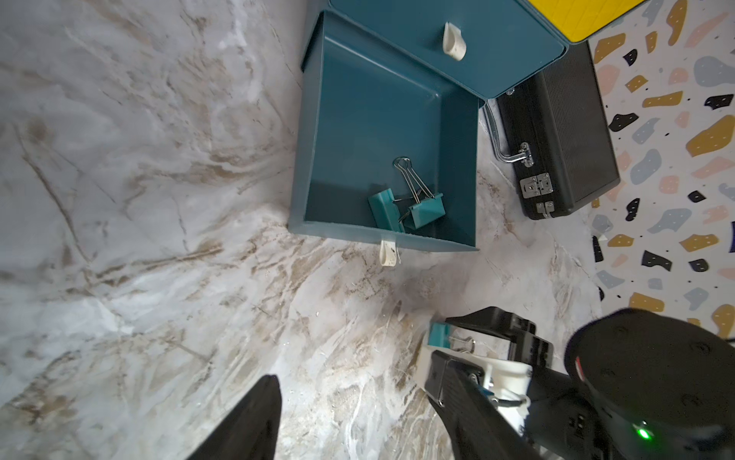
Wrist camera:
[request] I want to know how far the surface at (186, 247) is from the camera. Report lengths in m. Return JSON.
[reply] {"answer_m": 0.201}
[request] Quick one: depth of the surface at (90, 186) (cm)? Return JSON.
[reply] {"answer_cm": 17.8}
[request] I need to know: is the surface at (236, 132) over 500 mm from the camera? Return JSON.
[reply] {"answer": false}
